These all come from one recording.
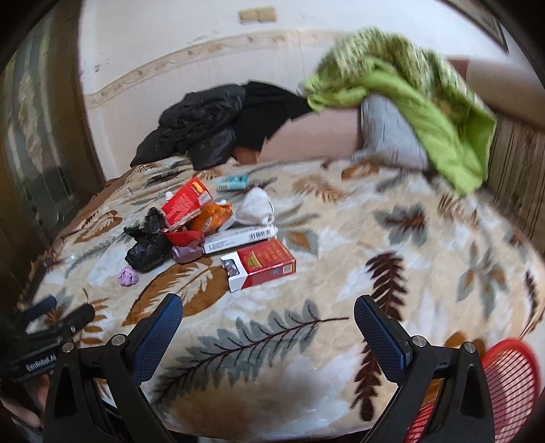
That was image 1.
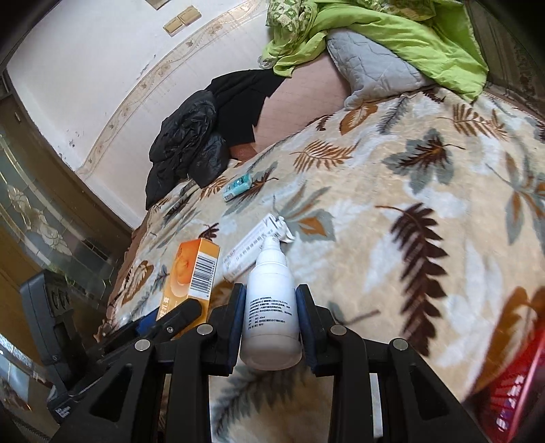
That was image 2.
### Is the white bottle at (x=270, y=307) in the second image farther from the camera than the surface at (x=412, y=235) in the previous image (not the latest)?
No.

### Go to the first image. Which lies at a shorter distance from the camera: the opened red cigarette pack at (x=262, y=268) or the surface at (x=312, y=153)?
The opened red cigarette pack at (x=262, y=268).

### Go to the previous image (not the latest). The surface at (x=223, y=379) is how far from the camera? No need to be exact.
6 in.

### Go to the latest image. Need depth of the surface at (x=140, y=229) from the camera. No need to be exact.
31 in.

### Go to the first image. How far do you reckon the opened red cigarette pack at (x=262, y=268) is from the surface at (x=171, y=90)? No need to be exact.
41 in.

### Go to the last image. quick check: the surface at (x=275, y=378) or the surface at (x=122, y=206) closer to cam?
The surface at (x=275, y=378).

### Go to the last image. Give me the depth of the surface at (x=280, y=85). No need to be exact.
22 in.

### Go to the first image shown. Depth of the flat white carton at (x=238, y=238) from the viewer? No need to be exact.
12 in.

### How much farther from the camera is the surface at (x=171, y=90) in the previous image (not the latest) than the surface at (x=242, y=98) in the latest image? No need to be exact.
6 in.

